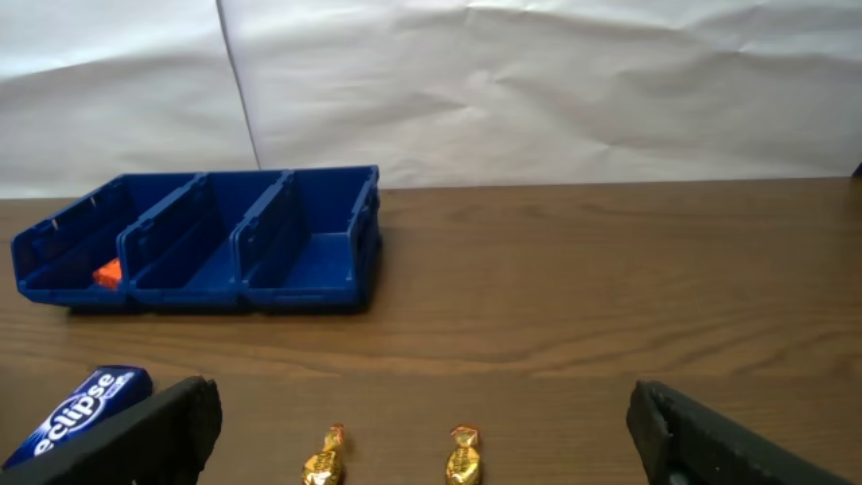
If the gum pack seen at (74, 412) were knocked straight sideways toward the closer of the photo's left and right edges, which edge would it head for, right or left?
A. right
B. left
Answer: B
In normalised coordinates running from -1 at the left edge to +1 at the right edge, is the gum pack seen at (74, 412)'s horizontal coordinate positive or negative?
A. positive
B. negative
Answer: B
